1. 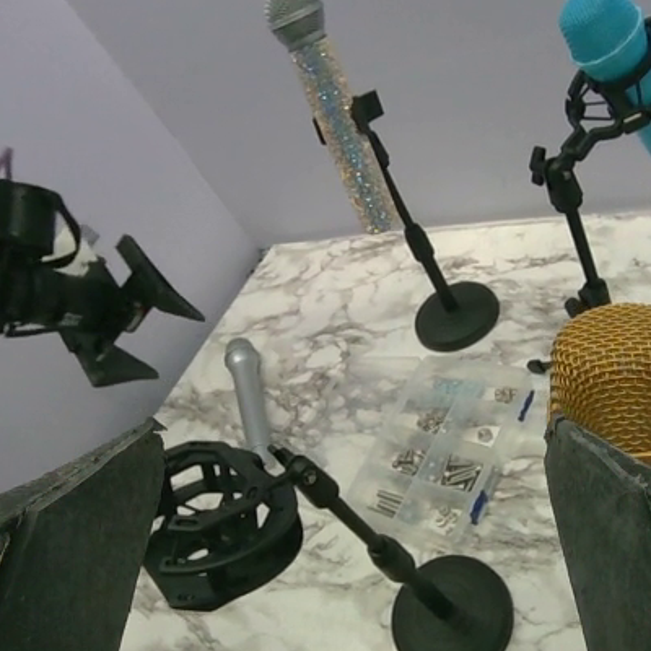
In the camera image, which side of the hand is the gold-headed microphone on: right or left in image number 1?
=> right
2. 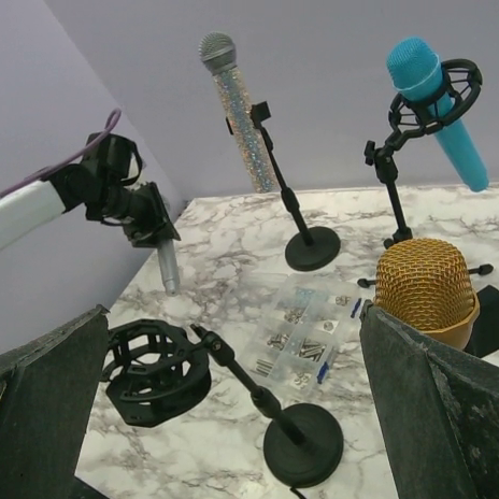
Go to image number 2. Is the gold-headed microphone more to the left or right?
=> right
